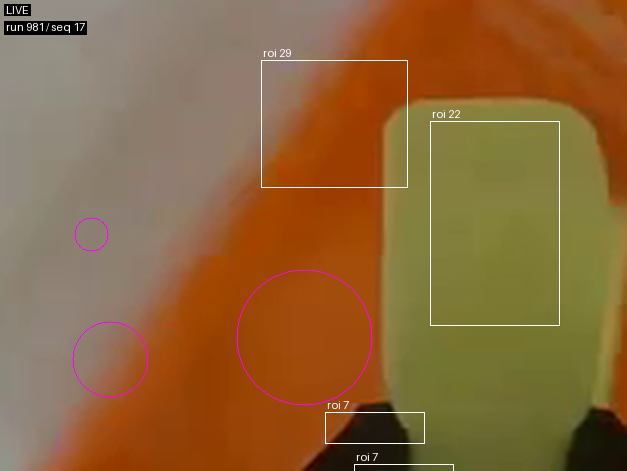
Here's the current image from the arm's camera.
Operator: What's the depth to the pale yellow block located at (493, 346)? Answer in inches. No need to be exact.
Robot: 4in
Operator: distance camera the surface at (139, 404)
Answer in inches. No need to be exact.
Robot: 8in
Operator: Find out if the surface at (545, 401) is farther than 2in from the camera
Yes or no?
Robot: yes
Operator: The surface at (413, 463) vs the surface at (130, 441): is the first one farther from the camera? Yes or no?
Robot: no
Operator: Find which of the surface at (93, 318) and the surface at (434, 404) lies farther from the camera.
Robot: the surface at (93, 318)
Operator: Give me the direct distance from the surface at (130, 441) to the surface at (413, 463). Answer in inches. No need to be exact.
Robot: 5in
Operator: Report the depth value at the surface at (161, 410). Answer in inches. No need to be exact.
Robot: 8in
